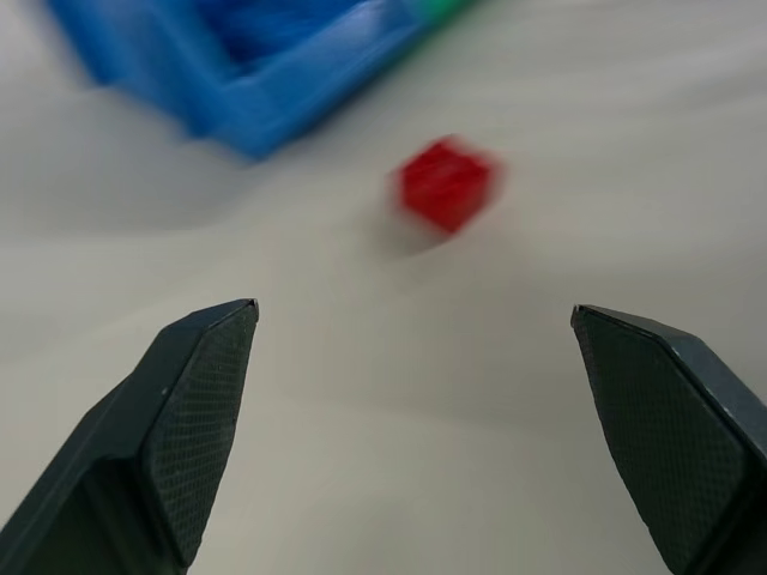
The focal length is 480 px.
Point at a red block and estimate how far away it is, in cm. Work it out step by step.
Position in the image: (446, 183)
Endpoints: (404, 164), (485, 205)
Apparent size = √((485 - 404)² + (205 - 164)²) = 91 px
Real size ≈ 3.7 cm
Depth = focal length · real size / apparent size = 480 · 3.7 / 91 = 19.5 cm
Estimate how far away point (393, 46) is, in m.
0.234
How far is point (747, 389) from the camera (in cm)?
6.4
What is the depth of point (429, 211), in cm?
19.0
